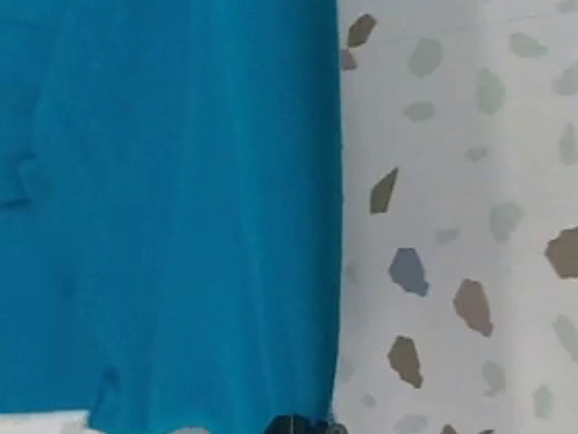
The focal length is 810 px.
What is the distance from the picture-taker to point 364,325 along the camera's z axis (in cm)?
28.9

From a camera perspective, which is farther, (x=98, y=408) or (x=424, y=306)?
(x=98, y=408)

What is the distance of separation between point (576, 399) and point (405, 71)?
133 millimetres

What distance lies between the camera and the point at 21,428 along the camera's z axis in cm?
31.7

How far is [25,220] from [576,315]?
0.692 ft

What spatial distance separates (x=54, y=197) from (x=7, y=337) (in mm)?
58

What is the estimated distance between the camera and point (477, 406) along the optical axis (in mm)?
274

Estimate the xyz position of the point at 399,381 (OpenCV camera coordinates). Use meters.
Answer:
(0.040, 0.059, 0.283)

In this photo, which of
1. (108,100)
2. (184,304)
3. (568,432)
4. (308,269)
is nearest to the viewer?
(308,269)

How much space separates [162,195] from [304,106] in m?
0.10

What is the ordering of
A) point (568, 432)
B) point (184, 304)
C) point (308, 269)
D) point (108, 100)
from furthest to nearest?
point (108, 100), point (184, 304), point (568, 432), point (308, 269)

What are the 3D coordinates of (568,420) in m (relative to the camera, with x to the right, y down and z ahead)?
(0.096, 0.070, 0.266)

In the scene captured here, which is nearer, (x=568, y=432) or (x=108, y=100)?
(x=568, y=432)

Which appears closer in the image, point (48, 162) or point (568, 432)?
point (568, 432)

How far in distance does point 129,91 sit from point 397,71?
0.10 metres

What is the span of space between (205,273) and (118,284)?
40mm

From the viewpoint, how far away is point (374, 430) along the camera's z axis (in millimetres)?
282

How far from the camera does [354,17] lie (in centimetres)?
31.0

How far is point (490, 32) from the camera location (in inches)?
11.61

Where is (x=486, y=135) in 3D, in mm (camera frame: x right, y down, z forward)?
(71, -29, 289)

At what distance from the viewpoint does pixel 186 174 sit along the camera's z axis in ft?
0.98

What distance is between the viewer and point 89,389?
1.009ft

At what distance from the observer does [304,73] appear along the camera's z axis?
0.22 m
